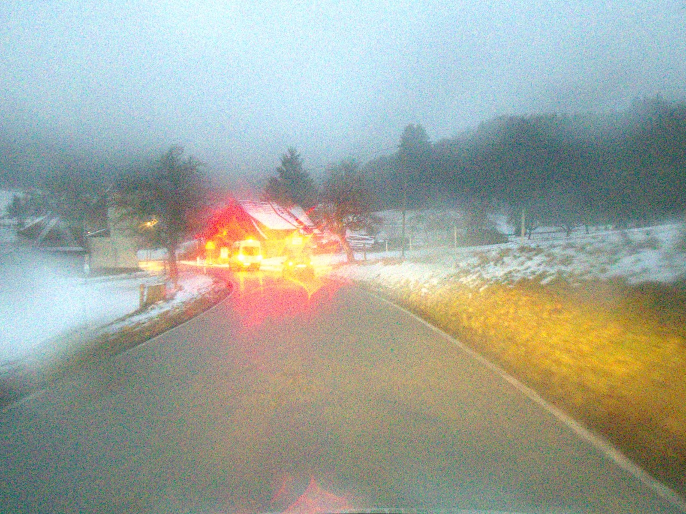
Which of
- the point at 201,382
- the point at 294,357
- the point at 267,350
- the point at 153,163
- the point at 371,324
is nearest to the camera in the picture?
the point at 201,382

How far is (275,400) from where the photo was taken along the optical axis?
7.38m

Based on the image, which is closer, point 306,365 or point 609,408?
point 609,408

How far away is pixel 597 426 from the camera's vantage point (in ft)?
20.1

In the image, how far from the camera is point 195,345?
467 inches

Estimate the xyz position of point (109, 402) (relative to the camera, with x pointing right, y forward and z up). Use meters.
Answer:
(-2.45, 7.38, -1.46)

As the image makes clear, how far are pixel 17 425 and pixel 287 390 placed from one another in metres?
2.69

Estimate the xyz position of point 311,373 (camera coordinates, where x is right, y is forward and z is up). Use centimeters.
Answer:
(-39, 872, -139)

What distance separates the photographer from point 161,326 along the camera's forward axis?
15.8 meters

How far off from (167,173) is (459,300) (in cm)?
4950

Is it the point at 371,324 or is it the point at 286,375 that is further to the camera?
the point at 371,324

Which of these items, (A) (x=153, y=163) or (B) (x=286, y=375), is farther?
(A) (x=153, y=163)

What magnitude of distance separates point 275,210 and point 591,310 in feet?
170

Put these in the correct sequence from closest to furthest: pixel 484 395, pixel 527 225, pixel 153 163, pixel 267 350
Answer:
pixel 484 395 → pixel 267 350 → pixel 527 225 → pixel 153 163

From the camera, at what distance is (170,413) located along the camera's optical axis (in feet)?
22.5

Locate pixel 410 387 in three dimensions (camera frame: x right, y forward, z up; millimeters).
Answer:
(771, 7863, -1421)

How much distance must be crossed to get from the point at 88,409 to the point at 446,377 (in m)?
4.09

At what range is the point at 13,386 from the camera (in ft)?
28.1

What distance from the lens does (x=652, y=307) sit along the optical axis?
7635mm

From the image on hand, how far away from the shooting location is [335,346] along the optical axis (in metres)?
11.3

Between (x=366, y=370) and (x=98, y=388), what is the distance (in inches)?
127

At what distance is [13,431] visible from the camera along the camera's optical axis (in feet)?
20.4

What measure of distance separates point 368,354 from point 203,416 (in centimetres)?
404
